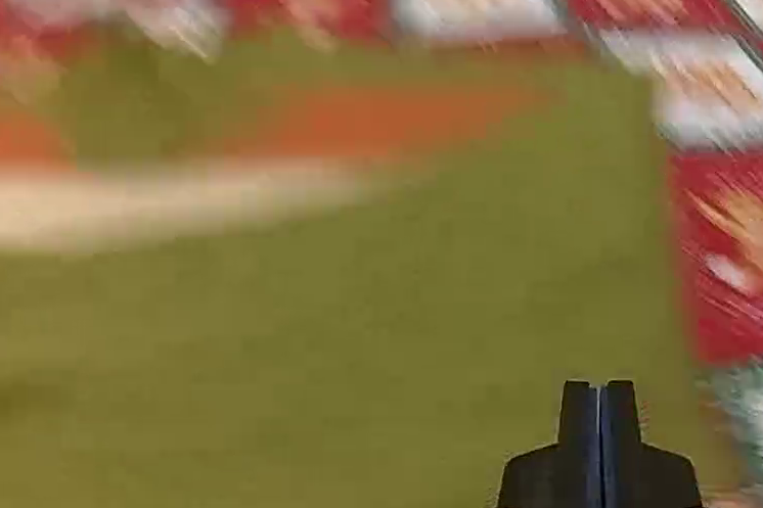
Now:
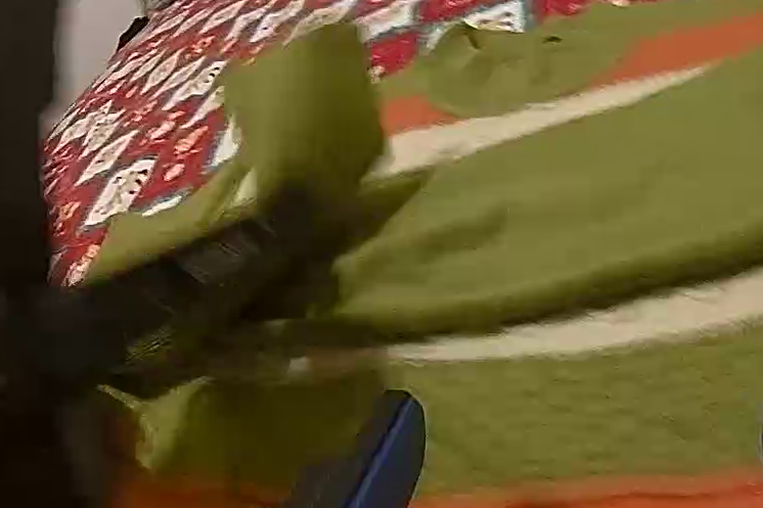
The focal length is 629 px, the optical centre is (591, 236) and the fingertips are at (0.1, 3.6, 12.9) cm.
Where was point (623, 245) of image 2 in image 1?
[116, 496]
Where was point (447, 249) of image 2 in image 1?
out of view
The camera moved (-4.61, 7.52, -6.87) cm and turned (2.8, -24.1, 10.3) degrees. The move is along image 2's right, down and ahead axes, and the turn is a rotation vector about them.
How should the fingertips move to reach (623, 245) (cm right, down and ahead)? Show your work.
Match in image 1: (116, 496)
Lens distortion: too large to triangulate
Estimated depth: about 20.9 cm
Right of the camera = (x - centre x) * depth / focal length = (623 - 591) * 20.9 / 629 = 1.1 cm
Down from the camera = (y - centre y) * depth / focal length = (245 - 236) * 20.9 / 629 = 0.3 cm
From the fingertips = (right, down, depth) - fingertips = (1.1, 0.3, 20.9) - (0.1, 3.6, 12.9) = (1.0, -3.3, 8.0) cm
Is that point where the fingertips would close? no
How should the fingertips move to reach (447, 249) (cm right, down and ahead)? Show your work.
Match in image 1: out of view, so can't triangulate
Estimated depth: about 23.1 cm
Right of the camera = (x - centre x) * depth / focal length = (447 - 591) * 23.1 / 629 = -5.3 cm
Down from the camera = (y - centre y) * depth / focal length = (249 - 236) * 23.1 / 629 = 0.5 cm
From the fingertips = (right, down, depth) - fingertips = (-5.3, 0.5, 23.1) - (0.1, 3.6, 12.9) = (-5.4, -3.1, 10.2) cm
Is that point where the fingertips would close? no
